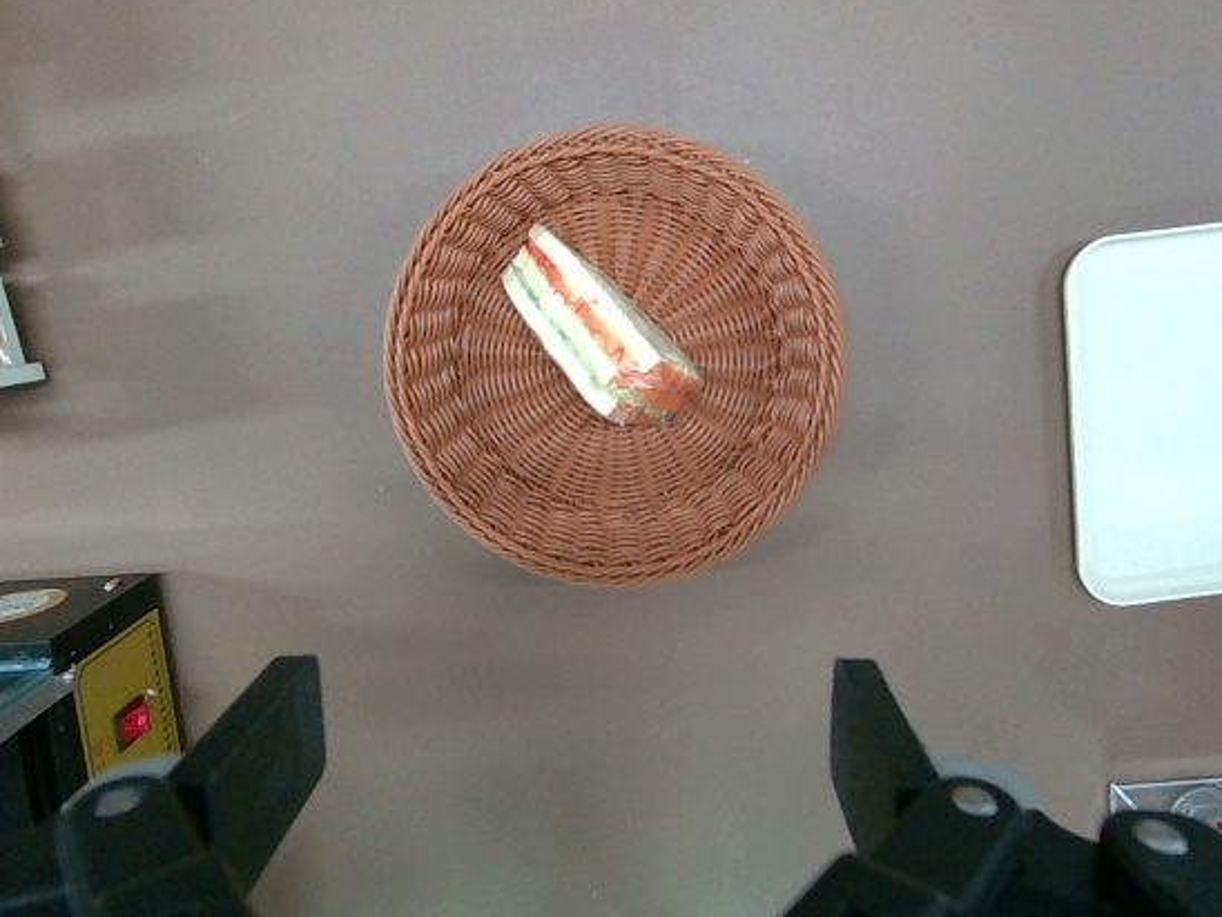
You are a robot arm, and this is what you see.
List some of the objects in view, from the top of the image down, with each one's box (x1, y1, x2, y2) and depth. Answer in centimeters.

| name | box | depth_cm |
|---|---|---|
| brown wicker basket | [386, 127, 845, 585] | 60.0 |
| wrapped sandwich | [502, 225, 702, 424] | 48.2 |

